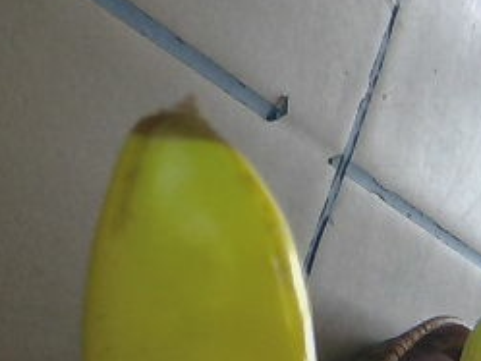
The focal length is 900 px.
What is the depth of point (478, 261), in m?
0.78
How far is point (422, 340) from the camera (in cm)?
64.3
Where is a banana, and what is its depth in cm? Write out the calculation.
Location: (199, 338)
Opposite edges: (85, 333), (308, 316)
Apparent size = √((308 - 85)² + (333 - 316)²) = 224 px
True size ≈ 3.3 cm
Depth = focal length × true size / apparent size = 900 × 3.3 / 224 = 13.3 cm
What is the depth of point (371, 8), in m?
0.59
